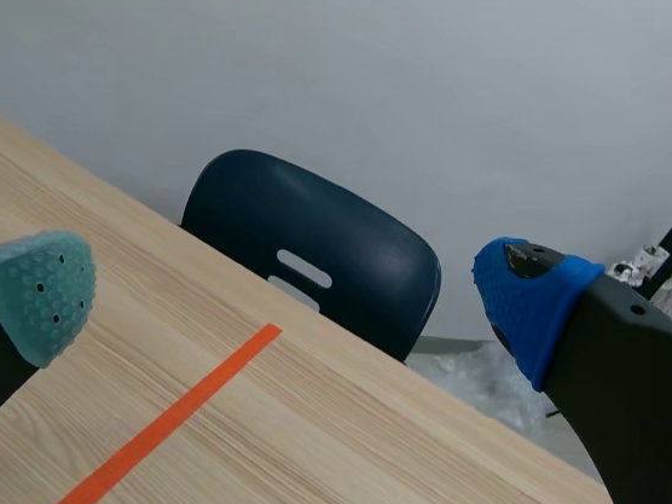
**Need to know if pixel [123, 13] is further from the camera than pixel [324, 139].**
no

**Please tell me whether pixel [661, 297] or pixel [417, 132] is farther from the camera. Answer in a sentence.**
Pixel [661, 297] is the farther one.

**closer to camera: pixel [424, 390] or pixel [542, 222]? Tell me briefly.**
Closer: pixel [424, 390]

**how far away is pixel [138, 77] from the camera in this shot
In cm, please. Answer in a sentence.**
Its depth is about 101.3 centimetres.

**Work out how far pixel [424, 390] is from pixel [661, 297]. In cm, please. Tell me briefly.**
Estimated: 155.5 centimetres.

